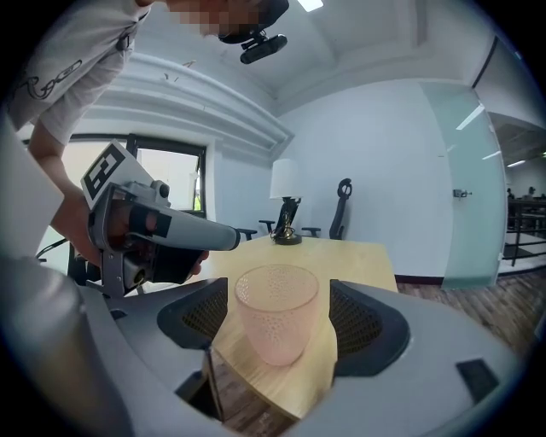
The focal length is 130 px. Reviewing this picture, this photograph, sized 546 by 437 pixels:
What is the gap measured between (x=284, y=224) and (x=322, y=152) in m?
1.374

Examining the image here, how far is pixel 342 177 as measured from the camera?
1.366 metres

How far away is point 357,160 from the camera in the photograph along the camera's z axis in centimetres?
123.3

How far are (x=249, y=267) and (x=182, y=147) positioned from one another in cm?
168.3

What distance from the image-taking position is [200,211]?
1.477 metres

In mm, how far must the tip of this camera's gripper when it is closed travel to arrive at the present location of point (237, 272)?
242

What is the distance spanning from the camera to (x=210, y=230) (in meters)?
0.108

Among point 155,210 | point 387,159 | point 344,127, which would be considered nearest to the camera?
point 155,210

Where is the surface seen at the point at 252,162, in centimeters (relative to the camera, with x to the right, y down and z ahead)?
(-31.8, -80.7, 178.6)

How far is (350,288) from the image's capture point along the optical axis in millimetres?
67

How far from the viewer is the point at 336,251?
0.429 m

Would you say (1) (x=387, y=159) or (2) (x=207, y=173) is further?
(2) (x=207, y=173)

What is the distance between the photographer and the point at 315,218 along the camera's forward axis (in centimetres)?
162.5

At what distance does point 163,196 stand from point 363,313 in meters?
0.218

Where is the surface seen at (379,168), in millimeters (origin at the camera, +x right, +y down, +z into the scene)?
(1118, -524, 1099)

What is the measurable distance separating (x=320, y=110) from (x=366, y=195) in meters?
1.298

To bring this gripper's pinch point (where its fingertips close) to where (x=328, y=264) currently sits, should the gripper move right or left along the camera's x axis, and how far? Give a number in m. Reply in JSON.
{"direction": "right", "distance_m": 0.161}

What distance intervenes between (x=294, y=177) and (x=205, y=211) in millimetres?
1354

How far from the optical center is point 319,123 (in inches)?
57.32

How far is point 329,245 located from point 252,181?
1.540 meters

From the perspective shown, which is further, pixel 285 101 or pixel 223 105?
pixel 285 101

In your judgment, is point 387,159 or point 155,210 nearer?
point 155,210

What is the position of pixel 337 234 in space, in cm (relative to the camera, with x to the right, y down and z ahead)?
(57.8, 15.0, 110.2)

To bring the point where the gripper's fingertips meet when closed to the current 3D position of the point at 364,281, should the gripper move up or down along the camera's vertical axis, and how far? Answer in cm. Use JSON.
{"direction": "down", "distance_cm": 8.5}

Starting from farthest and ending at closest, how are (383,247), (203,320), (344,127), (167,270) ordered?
(344,127)
(383,247)
(167,270)
(203,320)

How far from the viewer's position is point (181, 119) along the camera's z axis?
101.0 cm

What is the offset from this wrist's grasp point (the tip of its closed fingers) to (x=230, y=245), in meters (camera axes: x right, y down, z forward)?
(-0.036, -0.025, 0.017)
